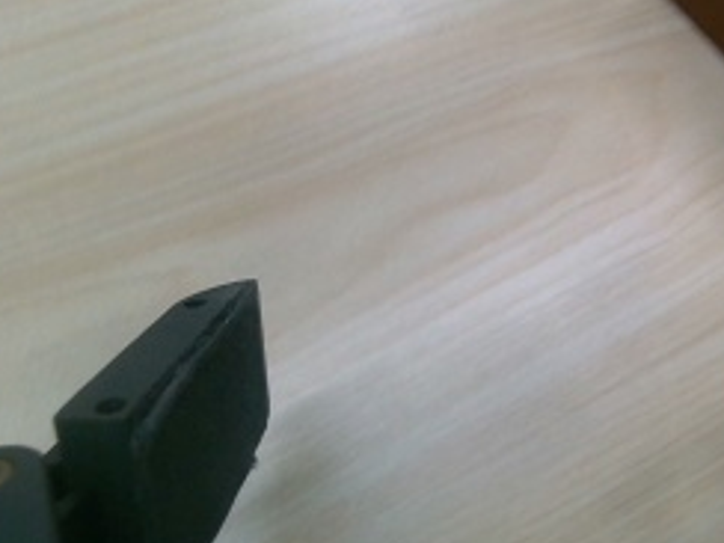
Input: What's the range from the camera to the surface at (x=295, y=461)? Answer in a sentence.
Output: The range from the camera to the surface at (x=295, y=461) is 12.2 cm.
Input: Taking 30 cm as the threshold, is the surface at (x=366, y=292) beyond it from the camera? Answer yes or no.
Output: No.
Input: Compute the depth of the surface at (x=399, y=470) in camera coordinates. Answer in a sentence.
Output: From the lens, the surface at (x=399, y=470) is about 12.1 cm away.
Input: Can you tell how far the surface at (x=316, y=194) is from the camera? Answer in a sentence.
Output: The range from the camera to the surface at (x=316, y=194) is 14.8 cm.
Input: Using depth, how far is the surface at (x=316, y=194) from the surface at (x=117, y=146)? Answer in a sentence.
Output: The Euclidean distance from the surface at (x=316, y=194) to the surface at (x=117, y=146) measures 4.7 cm.
